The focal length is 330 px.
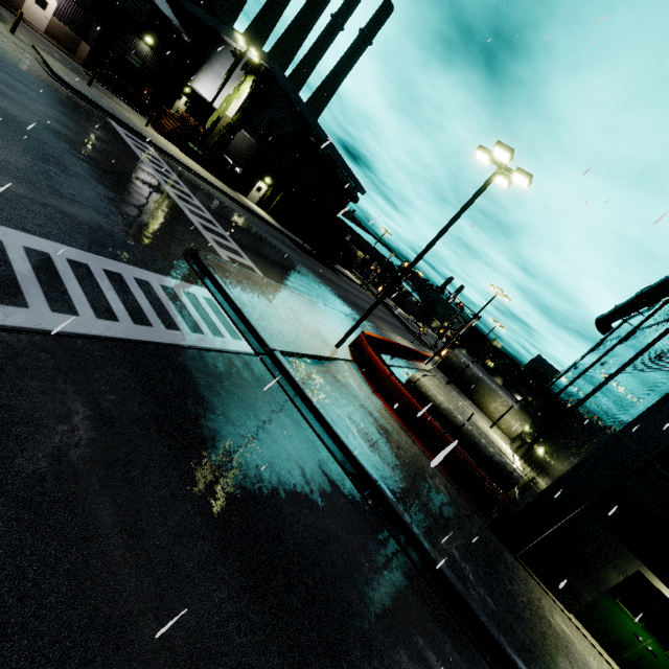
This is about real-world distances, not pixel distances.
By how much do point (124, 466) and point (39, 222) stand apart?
612 cm

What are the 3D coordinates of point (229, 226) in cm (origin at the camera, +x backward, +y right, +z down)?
(-2042, -641, -661)

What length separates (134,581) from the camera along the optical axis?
3.47 metres

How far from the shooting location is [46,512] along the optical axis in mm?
3400

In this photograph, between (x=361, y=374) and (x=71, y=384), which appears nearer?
(x=71, y=384)

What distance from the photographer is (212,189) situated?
26.8m

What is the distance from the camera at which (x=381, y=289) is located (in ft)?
225

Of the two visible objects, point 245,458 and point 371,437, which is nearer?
point 245,458

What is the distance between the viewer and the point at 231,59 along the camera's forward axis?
3069cm

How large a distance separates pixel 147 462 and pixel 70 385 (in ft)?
5.08

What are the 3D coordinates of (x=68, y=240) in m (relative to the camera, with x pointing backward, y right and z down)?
(-7.35, -5.85, -2.06)

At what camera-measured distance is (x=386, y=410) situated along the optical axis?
13.6m

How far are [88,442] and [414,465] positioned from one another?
377 inches

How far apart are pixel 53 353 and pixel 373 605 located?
20.7 feet

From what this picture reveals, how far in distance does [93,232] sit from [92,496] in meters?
7.15

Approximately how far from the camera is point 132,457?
4.51 meters

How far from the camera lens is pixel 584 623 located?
1036 centimetres

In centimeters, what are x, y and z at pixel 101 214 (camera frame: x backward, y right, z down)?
(-948, -659, -339)

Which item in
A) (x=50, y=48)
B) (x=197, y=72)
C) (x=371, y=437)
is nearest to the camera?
(x=371, y=437)

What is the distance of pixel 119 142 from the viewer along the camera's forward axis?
17.3 meters

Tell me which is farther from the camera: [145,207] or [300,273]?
[300,273]

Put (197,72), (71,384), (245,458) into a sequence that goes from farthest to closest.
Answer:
(197,72), (245,458), (71,384)

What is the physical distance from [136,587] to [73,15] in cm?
4167
